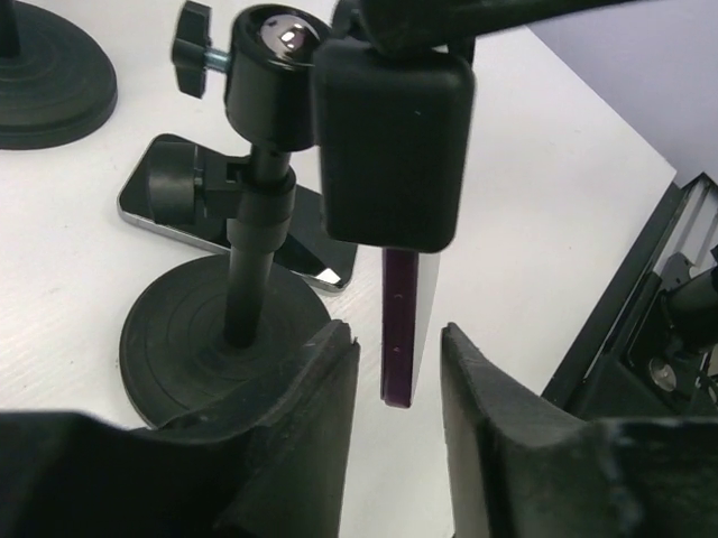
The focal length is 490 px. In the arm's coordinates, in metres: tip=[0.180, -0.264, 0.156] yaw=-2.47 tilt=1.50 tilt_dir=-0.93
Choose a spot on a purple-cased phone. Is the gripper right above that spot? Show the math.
Purple-cased phone: pixel (410, 268)
Going straight down, the gripper lands at: (286, 447)
Gap right in the picture: about -0.016 m, ignoring height (the point only appears right of the landing spot because of the viewpoint)
Gap up in the picture: about -0.012 m, ignoring height (the point only appears above the landing spot because of the viewpoint)
Picture right, in the arm's axes = (cos(yaw), sin(yaw)) = (cos(-2.47), sin(-2.47)) = (-0.783, -0.622)
Picture up, in the arm's axes = (-sin(yaw), cos(yaw)) = (0.622, -0.783)
Move = gap right * picture right + gap up * picture up = -0.016 * (-0.783, -0.622) + (-0.012) * (0.622, -0.783) = (0.005, 0.019) m
New position = tip + move = (0.180, -0.264) + (0.005, 0.019) = (0.185, -0.245) m
Distance to move = sqrt(0.005^2 + 0.019^2) = 0.01965 m
Lined up (within 0.02 m)? 0.01965 < 0.02, so yes
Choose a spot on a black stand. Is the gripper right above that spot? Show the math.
Black stand: pixel (22, 86)
Going straight down, the gripper lands at: (286, 447)
Gap right in the picture: about -0.187 m
Gap up in the picture: about 0.173 m
Picture right, in the arm's axes = (cos(yaw), sin(yaw)) = (cos(-2.47), sin(-2.47)) = (-0.783, -0.622)
Picture up, in the arm's axes = (-sin(yaw), cos(yaw)) = (0.622, -0.783)
Move = gap right * picture right + gap up * picture up = -0.187 * (-0.783, -0.622) + 0.173 * (0.622, -0.783) = (0.254, -0.019) m
New position = tip + move = (0.180, -0.264) + (0.254, -0.019) = (0.434, -0.283) m
Distance to move = sqrt(0.254^2 + (-0.019)^2) = 0.255 m
Lined up (within 0.02 m)? 0.255 >= 0.02, so no
